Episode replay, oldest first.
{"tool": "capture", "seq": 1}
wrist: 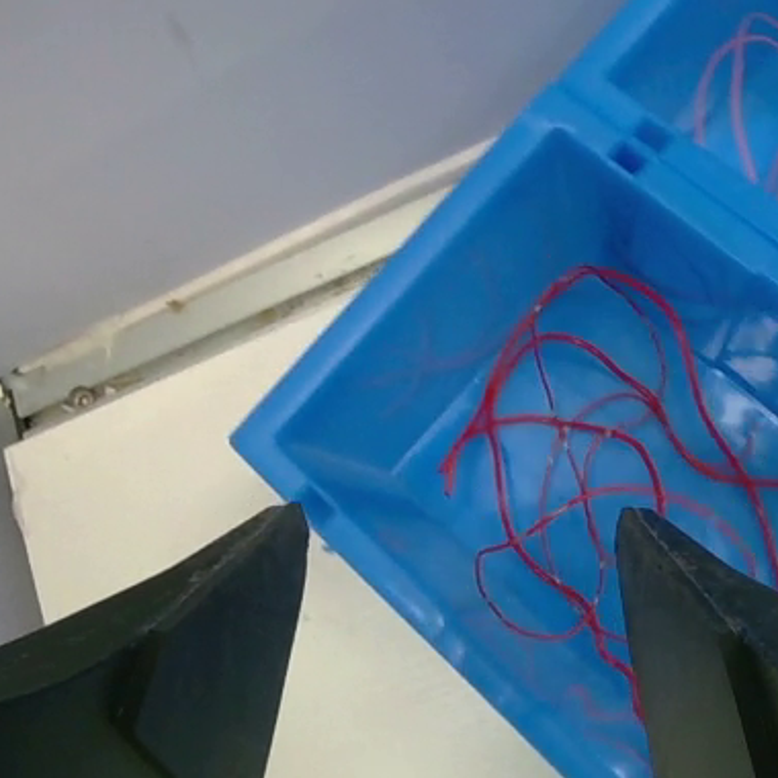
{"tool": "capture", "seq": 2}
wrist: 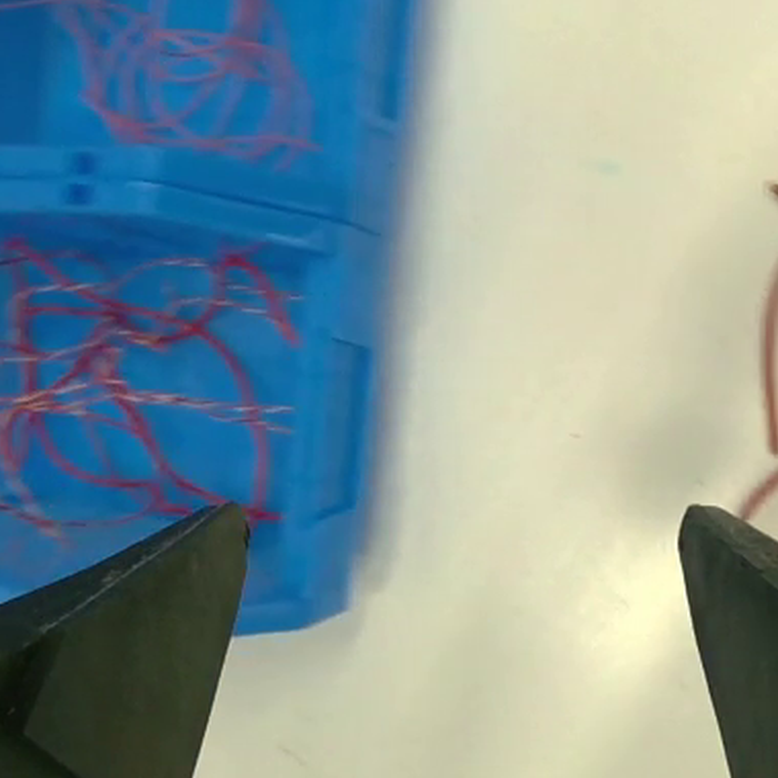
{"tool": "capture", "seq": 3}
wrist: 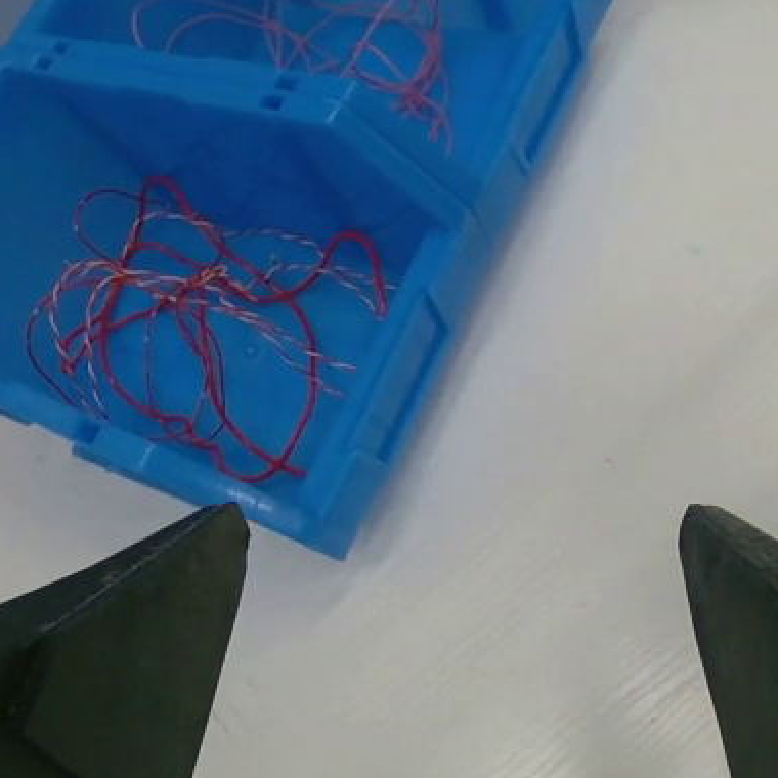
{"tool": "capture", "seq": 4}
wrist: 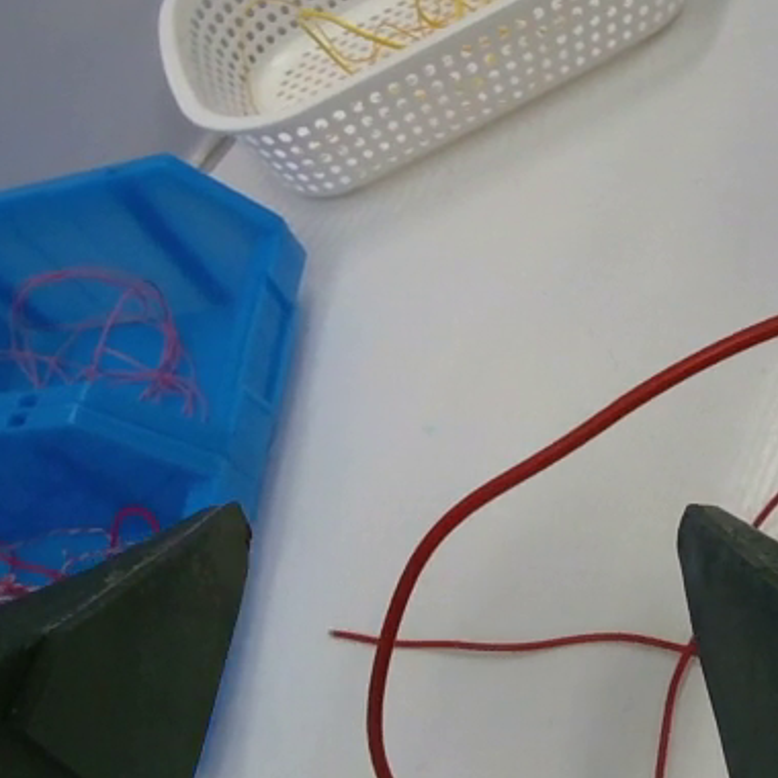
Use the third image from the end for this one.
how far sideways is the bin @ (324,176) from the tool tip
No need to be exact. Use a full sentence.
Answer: Centering the tool tip on the bin @ (324,176) calls for a sideways translation of 55 mm to the left.
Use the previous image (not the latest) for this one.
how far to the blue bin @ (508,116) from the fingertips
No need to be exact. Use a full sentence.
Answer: The gap from the gripper tips to the blue bin @ (508,116) is around 249 mm.
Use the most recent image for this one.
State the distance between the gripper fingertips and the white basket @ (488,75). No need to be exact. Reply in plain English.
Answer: Straight-line range from the fingertips to the white basket @ (488,75): 398 mm.
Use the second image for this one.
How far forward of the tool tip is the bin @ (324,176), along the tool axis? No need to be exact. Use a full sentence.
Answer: The forward distance from the fingertips along the approach axis to the bin @ (324,176) is 173 mm.
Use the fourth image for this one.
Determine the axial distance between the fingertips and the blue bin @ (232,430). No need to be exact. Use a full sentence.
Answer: In the gripper's forward direction, the gap from the tips to the blue bin @ (232,430) measures 164 mm.
